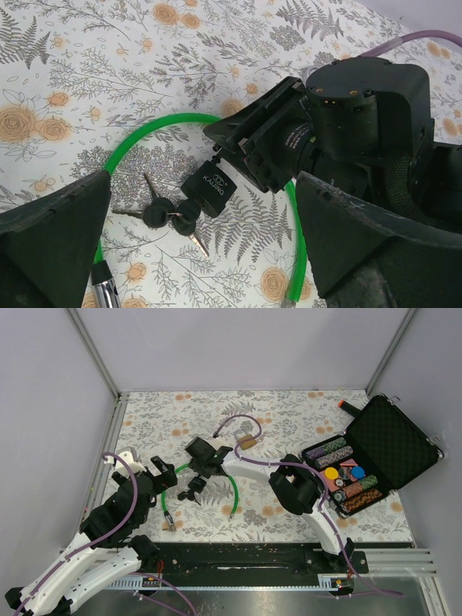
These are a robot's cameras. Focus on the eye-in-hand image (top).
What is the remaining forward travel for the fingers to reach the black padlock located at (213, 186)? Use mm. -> About 115 mm
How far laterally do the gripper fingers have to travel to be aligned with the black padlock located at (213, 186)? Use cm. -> Right by 1.2 cm
